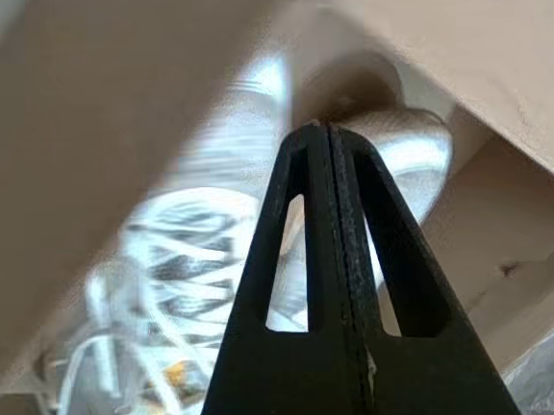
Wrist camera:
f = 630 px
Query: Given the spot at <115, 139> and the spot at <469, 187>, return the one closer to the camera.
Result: the spot at <115, 139>
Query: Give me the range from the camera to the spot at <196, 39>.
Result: about 178 mm
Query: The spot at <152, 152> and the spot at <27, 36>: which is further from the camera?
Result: the spot at <27, 36>
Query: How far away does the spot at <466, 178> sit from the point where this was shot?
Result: about 397 mm
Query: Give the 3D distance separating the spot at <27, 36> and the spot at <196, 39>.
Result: about 97 mm
